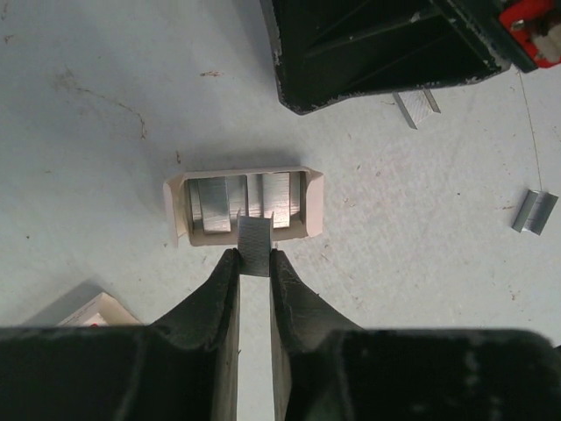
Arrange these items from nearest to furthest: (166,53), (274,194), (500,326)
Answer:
(166,53)
(274,194)
(500,326)

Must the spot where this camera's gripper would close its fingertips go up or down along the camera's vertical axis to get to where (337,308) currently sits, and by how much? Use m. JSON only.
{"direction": "down", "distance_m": 0.035}

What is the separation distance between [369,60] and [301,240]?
96 millimetres

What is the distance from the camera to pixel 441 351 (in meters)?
0.03

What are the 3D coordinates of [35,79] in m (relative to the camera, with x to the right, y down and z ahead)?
(-0.096, -0.051, 0.141)

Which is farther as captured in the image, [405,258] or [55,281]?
[405,258]

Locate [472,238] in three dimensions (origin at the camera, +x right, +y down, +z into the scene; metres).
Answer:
(0.102, 0.015, 0.205)

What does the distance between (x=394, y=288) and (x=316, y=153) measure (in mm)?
90

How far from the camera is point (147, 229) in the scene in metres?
0.17

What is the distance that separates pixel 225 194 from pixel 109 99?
0.06 m

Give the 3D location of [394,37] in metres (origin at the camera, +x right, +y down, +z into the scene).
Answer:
(0.032, -0.048, 0.106)

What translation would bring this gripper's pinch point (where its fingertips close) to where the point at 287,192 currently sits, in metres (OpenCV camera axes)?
(0.013, -0.026, 0.019)

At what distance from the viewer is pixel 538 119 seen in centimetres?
18.7

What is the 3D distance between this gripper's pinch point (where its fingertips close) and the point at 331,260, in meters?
0.06

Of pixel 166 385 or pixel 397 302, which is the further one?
pixel 397 302

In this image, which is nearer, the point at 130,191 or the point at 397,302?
the point at 130,191

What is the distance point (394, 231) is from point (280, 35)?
119mm

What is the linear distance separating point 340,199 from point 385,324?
0.08 meters

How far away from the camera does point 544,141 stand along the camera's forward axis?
192mm

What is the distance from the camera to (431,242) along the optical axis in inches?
7.94

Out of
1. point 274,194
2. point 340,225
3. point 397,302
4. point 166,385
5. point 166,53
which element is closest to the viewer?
point 166,385

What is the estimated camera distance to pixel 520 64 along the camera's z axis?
0.260 ft

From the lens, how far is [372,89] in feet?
0.40

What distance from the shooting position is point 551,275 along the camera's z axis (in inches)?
8.87

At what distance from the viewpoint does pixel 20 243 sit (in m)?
0.16

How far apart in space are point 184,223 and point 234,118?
0.165ft

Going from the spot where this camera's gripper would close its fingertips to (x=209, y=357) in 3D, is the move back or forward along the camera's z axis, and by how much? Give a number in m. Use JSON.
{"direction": "back", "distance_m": 0.106}
